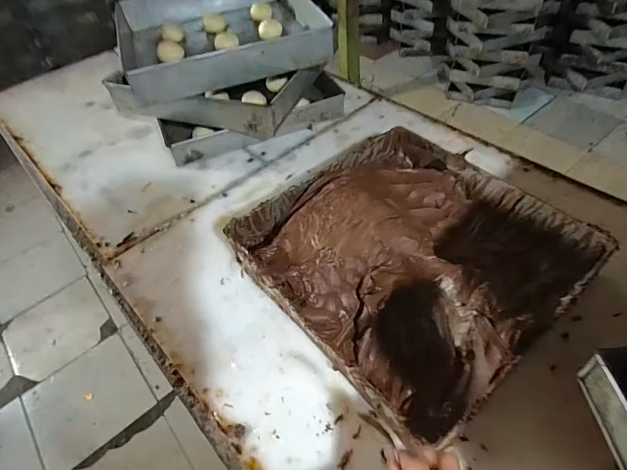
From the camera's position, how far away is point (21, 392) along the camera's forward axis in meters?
1.442

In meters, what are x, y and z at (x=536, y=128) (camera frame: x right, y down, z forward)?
(1.227, -0.586, 2.155)

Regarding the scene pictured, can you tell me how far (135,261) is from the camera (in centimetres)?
66.7

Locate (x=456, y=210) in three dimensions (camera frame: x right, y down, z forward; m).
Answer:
(0.242, -0.042, 0.659)

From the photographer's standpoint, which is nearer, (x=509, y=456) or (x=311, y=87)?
(x=509, y=456)

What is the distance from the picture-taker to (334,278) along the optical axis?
0.551 m

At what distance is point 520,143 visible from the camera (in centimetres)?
208.5

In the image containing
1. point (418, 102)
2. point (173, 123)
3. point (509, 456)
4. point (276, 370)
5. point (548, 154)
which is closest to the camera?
point (509, 456)

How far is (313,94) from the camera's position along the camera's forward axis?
0.972 meters

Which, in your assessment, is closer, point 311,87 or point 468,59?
point 311,87

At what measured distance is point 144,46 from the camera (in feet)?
3.061

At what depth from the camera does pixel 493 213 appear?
661 mm

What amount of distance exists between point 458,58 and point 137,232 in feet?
6.930

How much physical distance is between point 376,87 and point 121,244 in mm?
2224

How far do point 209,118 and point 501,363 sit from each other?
0.683 meters

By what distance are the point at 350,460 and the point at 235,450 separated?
0.140 m

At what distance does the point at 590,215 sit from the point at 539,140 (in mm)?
1694

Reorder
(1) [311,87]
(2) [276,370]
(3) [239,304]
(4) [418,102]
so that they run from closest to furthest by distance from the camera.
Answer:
(2) [276,370] < (3) [239,304] < (1) [311,87] < (4) [418,102]

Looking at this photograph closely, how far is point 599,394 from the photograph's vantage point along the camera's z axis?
389 mm

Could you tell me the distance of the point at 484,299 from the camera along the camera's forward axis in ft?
1.576

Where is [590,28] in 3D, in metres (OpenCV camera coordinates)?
(1.447, -1.078, 2.053)

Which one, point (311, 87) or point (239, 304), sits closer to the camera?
point (239, 304)

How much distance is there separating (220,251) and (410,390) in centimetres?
37.6
